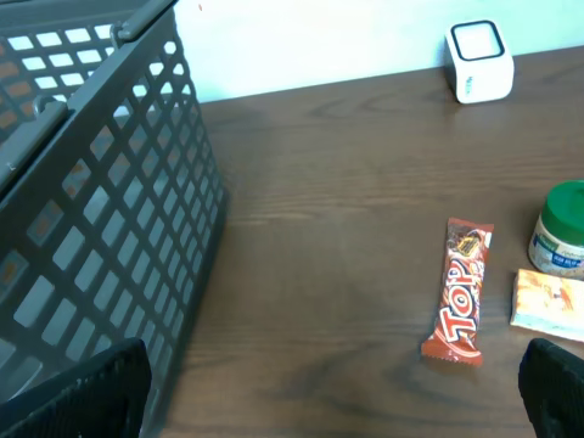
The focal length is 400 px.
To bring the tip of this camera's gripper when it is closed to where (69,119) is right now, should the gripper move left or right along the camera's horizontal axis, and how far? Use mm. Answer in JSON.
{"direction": "left", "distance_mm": 137}

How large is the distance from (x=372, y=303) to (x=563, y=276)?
0.196 m

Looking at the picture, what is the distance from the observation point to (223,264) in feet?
1.644

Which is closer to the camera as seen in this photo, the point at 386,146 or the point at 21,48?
the point at 21,48

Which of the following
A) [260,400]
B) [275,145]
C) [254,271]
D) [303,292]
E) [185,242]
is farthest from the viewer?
[275,145]

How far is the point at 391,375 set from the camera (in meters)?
0.362

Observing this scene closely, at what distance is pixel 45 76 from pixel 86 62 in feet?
0.186

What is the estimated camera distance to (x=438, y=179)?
1.701ft

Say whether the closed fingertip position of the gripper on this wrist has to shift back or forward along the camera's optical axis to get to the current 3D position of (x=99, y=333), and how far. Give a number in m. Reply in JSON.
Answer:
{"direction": "forward", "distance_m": 0.184}

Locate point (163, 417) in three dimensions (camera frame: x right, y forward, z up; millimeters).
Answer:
(-120, 384, -188)

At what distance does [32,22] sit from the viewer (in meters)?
0.442

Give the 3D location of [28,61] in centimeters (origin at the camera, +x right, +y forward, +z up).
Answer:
(-29.7, 47.7, 17.9)

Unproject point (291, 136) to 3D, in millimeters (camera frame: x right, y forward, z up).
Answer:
(0, 658, 136)

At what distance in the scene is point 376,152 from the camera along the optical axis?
1.918ft

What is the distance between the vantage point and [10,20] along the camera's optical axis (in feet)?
1.452

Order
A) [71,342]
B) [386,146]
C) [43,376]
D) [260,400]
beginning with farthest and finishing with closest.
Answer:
1. [386,146]
2. [260,400]
3. [71,342]
4. [43,376]

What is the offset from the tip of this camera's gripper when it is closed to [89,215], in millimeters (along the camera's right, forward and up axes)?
(-144, 185, 36)

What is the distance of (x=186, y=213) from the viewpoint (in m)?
0.407

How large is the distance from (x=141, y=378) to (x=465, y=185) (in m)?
0.483

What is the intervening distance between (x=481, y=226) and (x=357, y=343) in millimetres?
194

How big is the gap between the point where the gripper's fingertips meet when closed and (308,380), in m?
0.308

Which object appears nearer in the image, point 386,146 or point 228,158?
point 386,146

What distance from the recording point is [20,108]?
498 millimetres

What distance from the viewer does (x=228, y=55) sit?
728 millimetres

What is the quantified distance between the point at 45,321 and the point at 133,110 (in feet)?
0.539

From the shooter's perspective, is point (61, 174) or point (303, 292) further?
point (303, 292)

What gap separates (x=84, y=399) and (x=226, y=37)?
721mm
